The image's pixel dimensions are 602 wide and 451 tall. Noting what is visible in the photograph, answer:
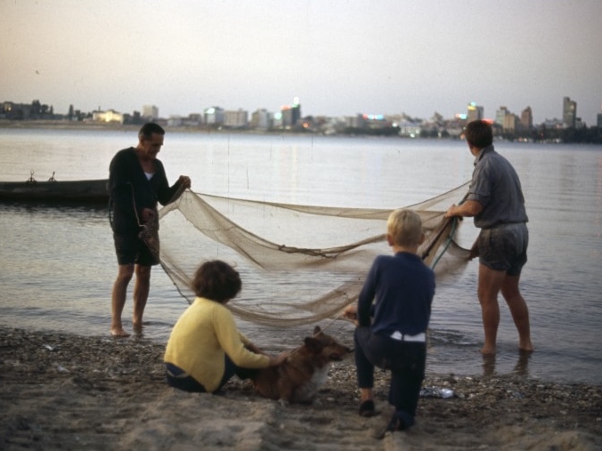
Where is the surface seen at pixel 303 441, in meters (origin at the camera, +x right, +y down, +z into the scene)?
(0.01, 1.24, 4.29)

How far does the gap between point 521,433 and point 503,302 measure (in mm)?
6338

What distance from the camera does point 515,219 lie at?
6548mm

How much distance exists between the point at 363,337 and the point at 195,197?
3139 mm

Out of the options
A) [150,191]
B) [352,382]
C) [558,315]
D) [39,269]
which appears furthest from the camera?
[39,269]

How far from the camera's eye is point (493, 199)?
6.54 meters

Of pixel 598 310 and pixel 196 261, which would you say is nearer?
pixel 196 261

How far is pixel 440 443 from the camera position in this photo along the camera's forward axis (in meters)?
4.48

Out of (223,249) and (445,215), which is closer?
(445,215)

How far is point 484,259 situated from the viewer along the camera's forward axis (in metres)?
6.69

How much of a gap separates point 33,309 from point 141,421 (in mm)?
5532

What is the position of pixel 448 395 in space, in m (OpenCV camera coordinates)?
(1.14, 1.31, 5.78)

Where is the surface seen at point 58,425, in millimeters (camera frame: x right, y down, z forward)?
(-1395, 1152, 4341)

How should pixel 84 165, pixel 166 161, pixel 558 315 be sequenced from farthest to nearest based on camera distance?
1. pixel 166 161
2. pixel 84 165
3. pixel 558 315

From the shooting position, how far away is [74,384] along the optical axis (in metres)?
5.28

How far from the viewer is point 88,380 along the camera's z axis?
5.53 metres

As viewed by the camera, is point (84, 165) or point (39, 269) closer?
point (39, 269)

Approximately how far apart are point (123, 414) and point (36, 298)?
588 centimetres

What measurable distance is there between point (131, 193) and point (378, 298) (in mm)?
3411

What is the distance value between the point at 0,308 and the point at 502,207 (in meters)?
6.29

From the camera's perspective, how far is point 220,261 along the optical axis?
5.10 meters

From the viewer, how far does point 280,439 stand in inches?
168

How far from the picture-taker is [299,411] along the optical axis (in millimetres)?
4872
